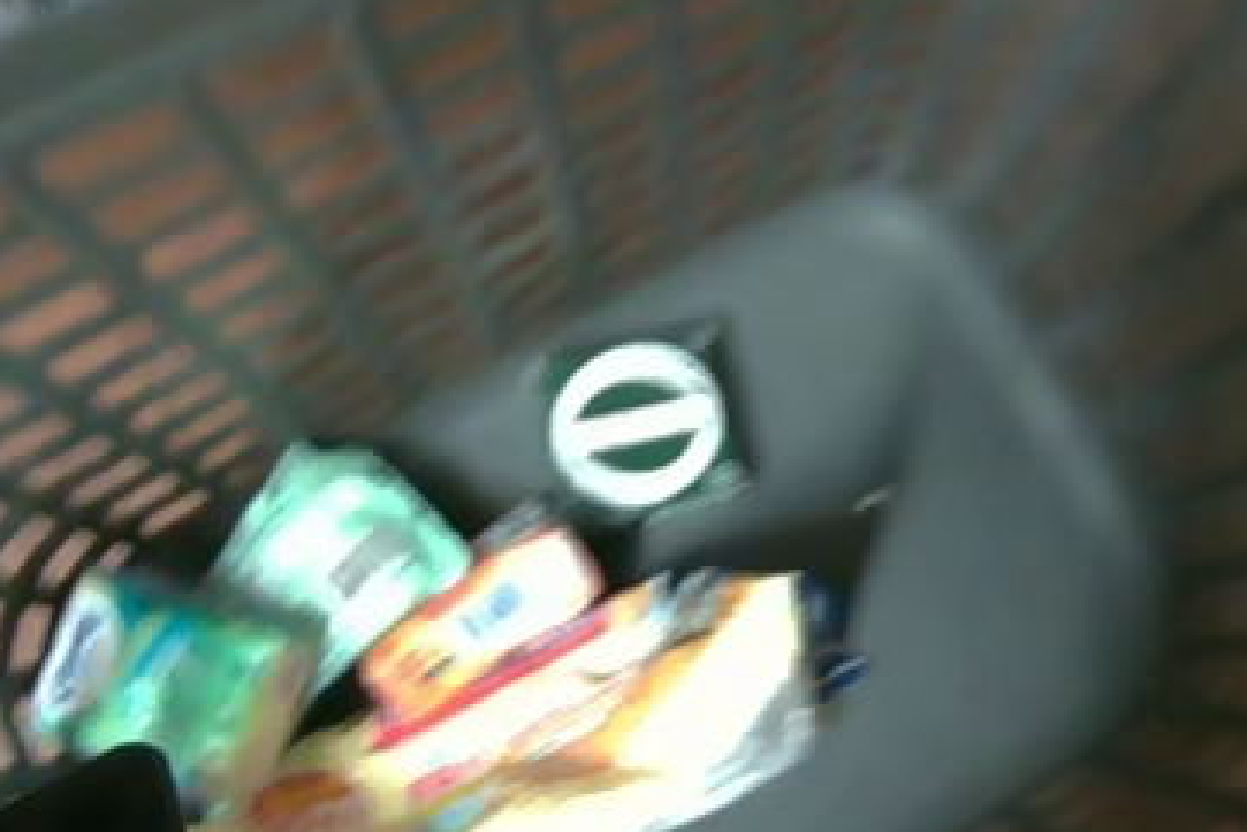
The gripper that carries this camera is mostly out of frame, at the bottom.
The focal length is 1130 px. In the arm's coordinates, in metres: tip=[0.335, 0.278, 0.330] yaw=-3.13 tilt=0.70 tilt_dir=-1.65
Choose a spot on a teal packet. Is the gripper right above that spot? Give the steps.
Teal packet: pixel (340, 550)
Where the gripper would land: (644, 730)
Offset right in the image ≈ -0.097 m
Offset up in the image ≈ 0.053 m
Image right, in the arm's axes = (cos(yaw), sin(yaw)) = (cos(-3.13), sin(-3.13)) = (-1.000, -0.012)
Image up, in the arm's axes = (-sin(yaw), cos(yaw)) = (0.012, -1.000)
Move = offset right × image right + offset up × image up = -0.097 × (-1.000, -0.012) + 0.053 × (0.012, -1.000) = (0.098, -0.052) m
Target = tip + move = (0.335, 0.278) + (0.098, -0.052) = (0.433, 0.226) m
Length of the move = √(0.098² + (-0.052)²) = 0.111 m
Lined up (within 0.02 m)? 0.111 ≥ 0.02, so no
